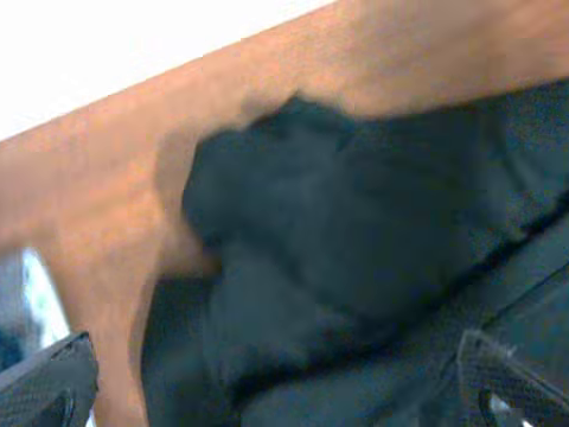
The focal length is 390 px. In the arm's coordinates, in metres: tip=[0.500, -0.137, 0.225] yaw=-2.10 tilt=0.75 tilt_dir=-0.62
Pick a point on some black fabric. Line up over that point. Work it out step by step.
Black fabric: pixel (373, 202)
Where the gripper would land: (252, 336)
Gap right in the picture ≈ 0.109 m
Gap up in the picture ≈ 0.122 m
Picture right, in the arm's axes = (cos(yaw), sin(yaw)) = (cos(-2.10), sin(-2.10)) = (-0.505, -0.863)
Picture up, in the arm's axes = (-sin(yaw), cos(yaw)) = (0.863, -0.505)
Move = gap right · picture right + gap up · picture up = 0.109 · (-0.505, -0.863) + 0.122 · (0.863, -0.505) = (0.050, -0.156) m
Target = tip + move = (0.500, -0.137) + (0.050, -0.156) = (0.550, -0.293) m
Length of the move = √(0.050² + (-0.156)²) = 0.164 m
Lined up already (within 0.02 m)? 0.164 ≥ 0.02, so no
